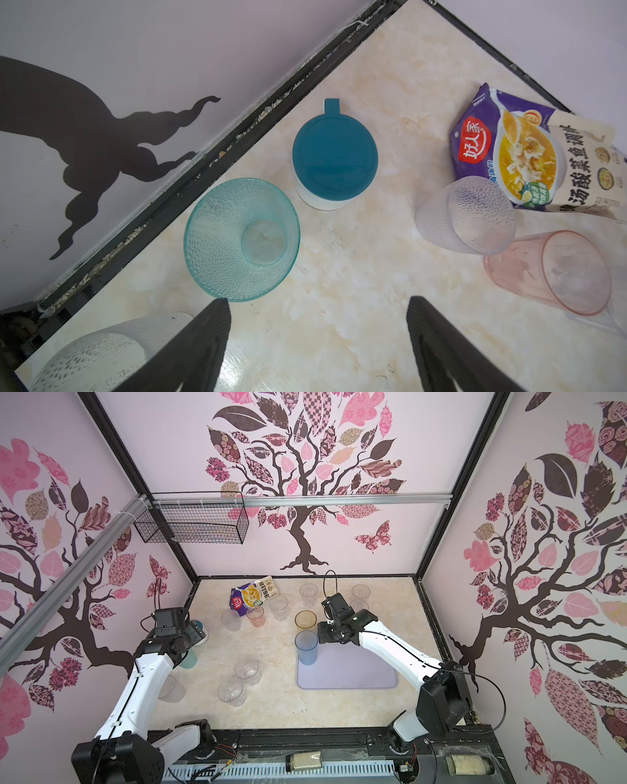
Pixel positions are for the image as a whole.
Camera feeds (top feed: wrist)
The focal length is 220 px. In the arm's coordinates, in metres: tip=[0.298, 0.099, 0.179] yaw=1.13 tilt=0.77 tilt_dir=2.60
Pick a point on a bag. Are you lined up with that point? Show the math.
Bag: at (529, 153)
Spot straight below the gripper: (302, 278)
Gap right in the image ≈ 0.324 m
Gap up in the image ≈ 0.152 m
Image right, in the arm's axes = (cos(yaw), sin(yaw)) = (cos(1.13), sin(1.13)) = (0.427, 0.904)
Image up, in the arm's axes = (-sin(yaw), cos(yaw)) = (-0.904, 0.427)
Move = gap right × image right + gap up × image up = 0.324 × (0.427, 0.904) + 0.152 × (-0.904, 0.427) = (0.001, 0.358) m
Goal = tip + move = (0.298, 0.099) + (0.001, 0.358) = (0.299, 0.457) m
Distance to move = √(0.001² + 0.358²) = 0.358 m
Lined up (within 0.02 m)? 0.358 ≥ 0.02, so no
